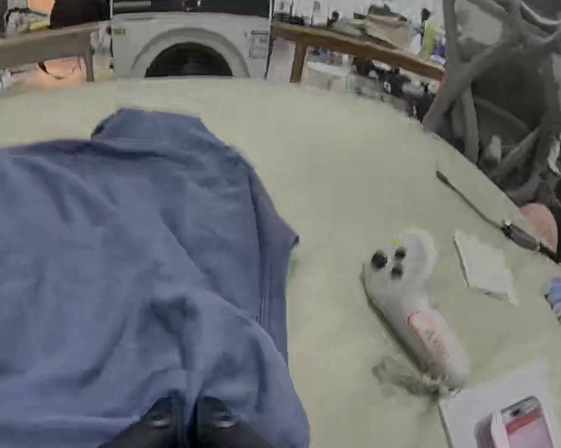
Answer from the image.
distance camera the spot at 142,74 1.072 m
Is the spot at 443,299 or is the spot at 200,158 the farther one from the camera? The spot at 200,158
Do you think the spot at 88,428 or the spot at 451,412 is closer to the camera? The spot at 88,428
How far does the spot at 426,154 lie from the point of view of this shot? 0.625 m
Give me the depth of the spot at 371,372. 0.201 m
